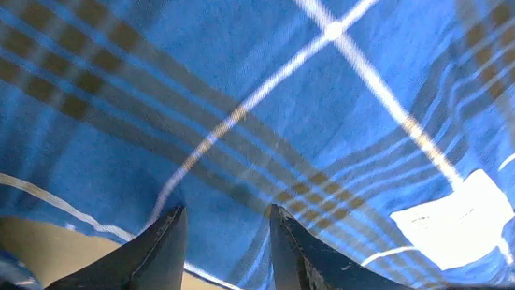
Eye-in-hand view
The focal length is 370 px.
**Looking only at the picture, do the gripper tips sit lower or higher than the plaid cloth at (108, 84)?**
In the picture, the gripper tips appear lower than the plaid cloth at (108, 84).

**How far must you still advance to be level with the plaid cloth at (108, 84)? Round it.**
I'd say 1 centimeter.

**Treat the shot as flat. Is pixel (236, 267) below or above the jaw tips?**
Pixel (236, 267) appears below the jaw tips in the shot.

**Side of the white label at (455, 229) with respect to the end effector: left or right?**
I'd say right.

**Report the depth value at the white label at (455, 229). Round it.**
The depth is 18 centimeters.

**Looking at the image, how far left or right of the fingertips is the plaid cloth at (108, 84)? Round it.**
Something like 4 centimeters to the left.

